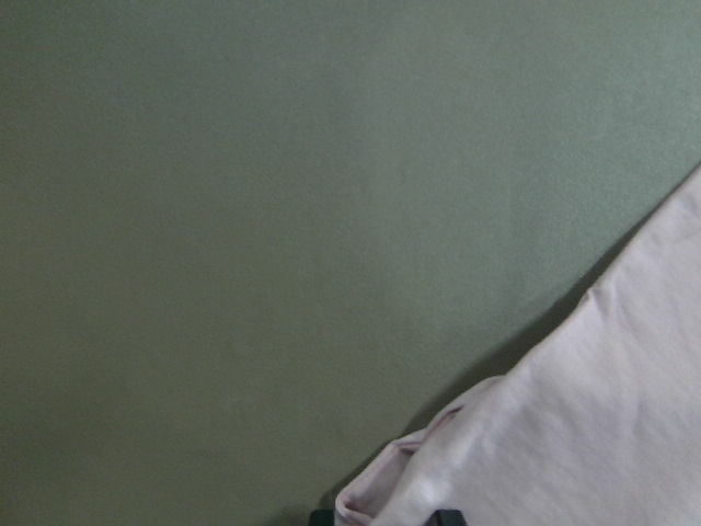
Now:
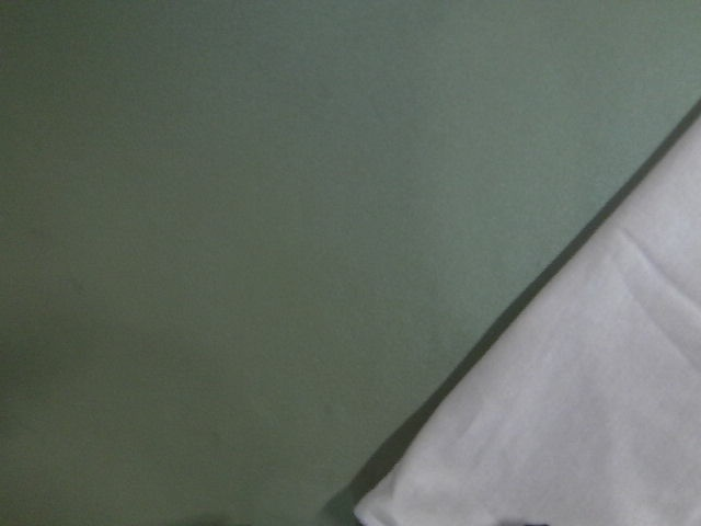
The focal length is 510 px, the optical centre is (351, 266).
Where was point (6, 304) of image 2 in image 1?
out of view
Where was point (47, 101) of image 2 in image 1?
out of view
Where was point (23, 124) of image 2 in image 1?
out of view
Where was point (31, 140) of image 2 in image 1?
out of view
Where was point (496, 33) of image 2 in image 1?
out of view
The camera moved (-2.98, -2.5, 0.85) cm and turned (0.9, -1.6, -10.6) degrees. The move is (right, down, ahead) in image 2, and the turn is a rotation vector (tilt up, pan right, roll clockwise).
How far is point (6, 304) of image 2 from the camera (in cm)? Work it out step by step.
Match in image 1: out of view, so can't triangulate
Estimated depth ≈ 15.5 cm
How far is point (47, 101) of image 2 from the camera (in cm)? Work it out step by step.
Match in image 1: out of view, so can't triangulate
Estimated depth ≈ 16.1 cm
